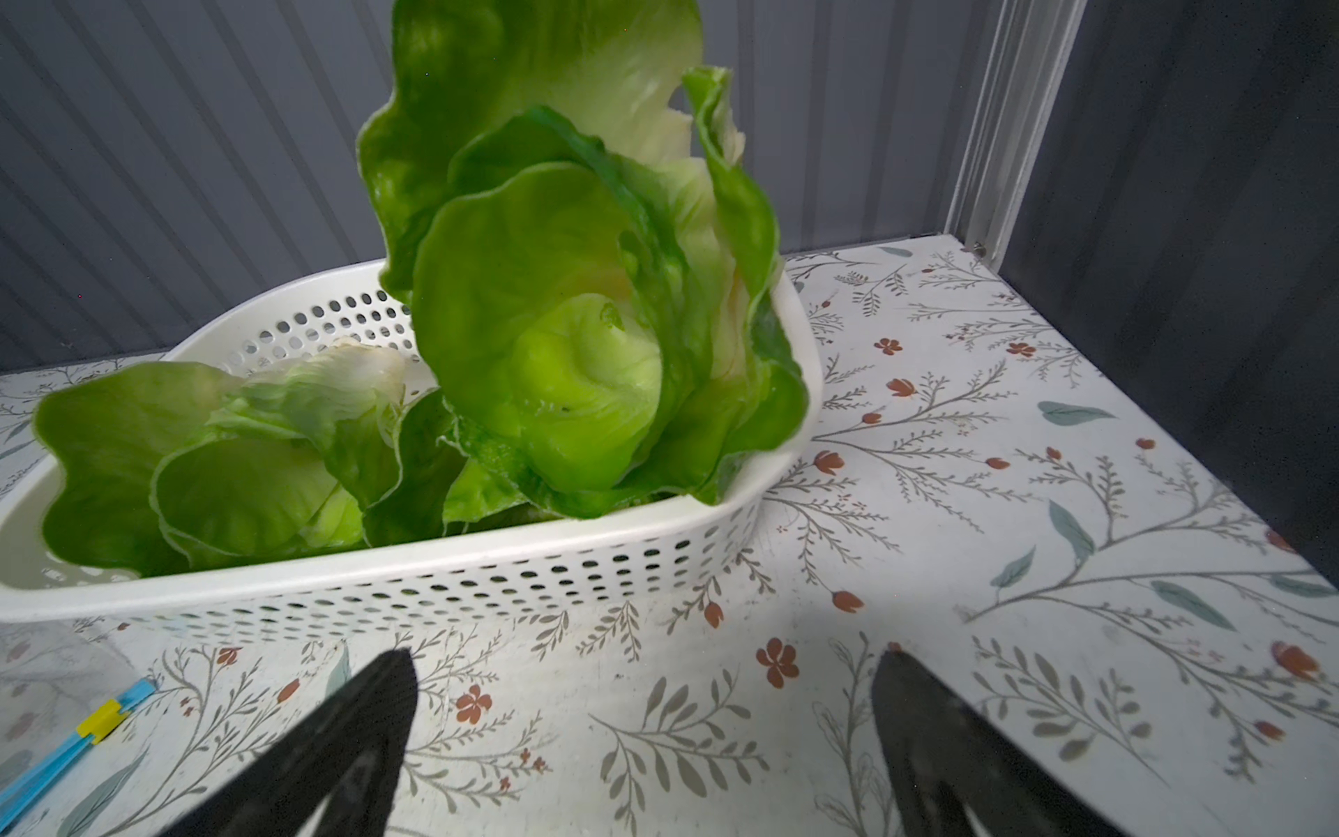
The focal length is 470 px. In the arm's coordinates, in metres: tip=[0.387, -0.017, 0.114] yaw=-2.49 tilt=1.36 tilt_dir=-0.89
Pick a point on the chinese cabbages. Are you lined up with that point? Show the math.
Chinese cabbages: at (564, 348)
Where the gripper would land if lowered vertically: (691, 822)
Gap right in the picture ≈ -0.026 m
Gap up in the picture ≈ 0.088 m
Picture right, in the arm's axes = (cos(yaw), sin(yaw)) = (cos(-2.49), sin(-2.49)) = (-0.795, -0.606)
Picture up, in the arm's axes = (-sin(yaw), cos(yaw)) = (0.606, -0.795)
Move = gap right * picture right + gap up * picture up = -0.026 * (-0.795, -0.606) + 0.088 * (0.606, -0.795) = (0.074, -0.054) m
Target = tip + move = (0.387, -0.017) + (0.074, -0.054) = (0.461, -0.071) m
Length of the move = sqrt(0.074^2 + (-0.054)^2) = 0.092 m
Lined up (within 0.02 m)? 0.092 >= 0.02, so no
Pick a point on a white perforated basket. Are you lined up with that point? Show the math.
White perforated basket: at (506, 581)
Where the gripper would land if lowered vertically: (691, 822)
Gap right in the picture ≈ -0.062 m
Gap up in the picture ≈ 0.056 m
Picture right, in the arm's axes = (cos(yaw), sin(yaw)) = (cos(-2.49), sin(-2.49)) = (-0.795, -0.606)
Picture up, in the arm's axes = (-sin(yaw), cos(yaw)) = (0.606, -0.795)
Move = gap right * picture right + gap up * picture up = -0.062 * (-0.795, -0.606) + 0.056 * (0.606, -0.795) = (0.083, -0.007) m
Target = tip + move = (0.387, -0.017) + (0.083, -0.007) = (0.470, -0.024) m
Length of the move = sqrt(0.083^2 + (-0.007)^2) = 0.083 m
Lined up (within 0.02 m)? 0.083 >= 0.02, so no
